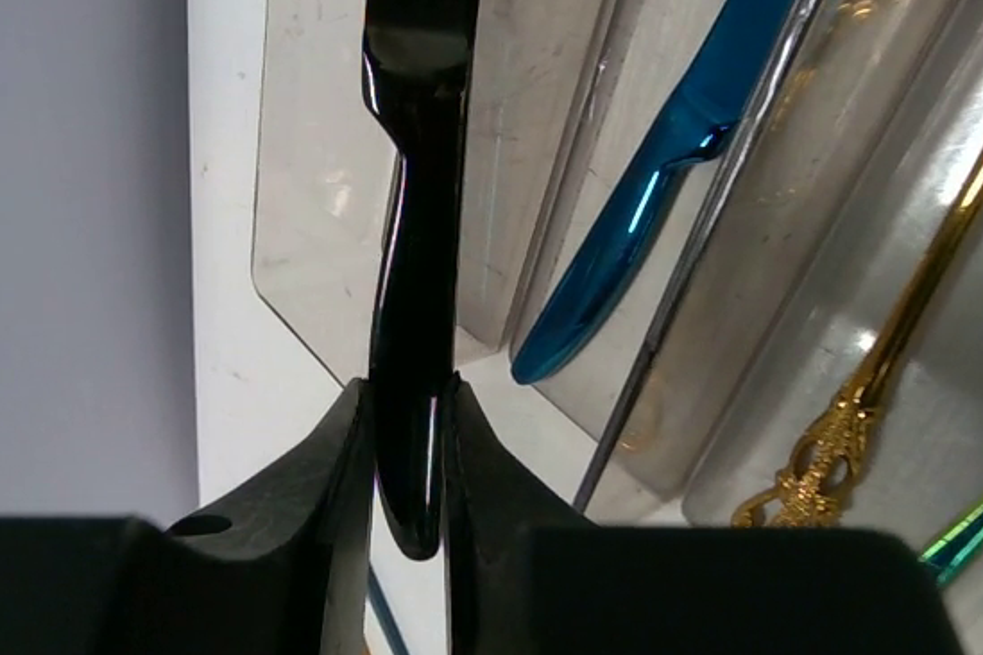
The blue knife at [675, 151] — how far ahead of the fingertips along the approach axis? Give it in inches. 3 inches.
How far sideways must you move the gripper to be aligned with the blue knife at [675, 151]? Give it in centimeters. 7 centimeters to the right.
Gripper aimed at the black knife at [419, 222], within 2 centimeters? No.
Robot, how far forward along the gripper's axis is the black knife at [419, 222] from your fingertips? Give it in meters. 0.01 meters.
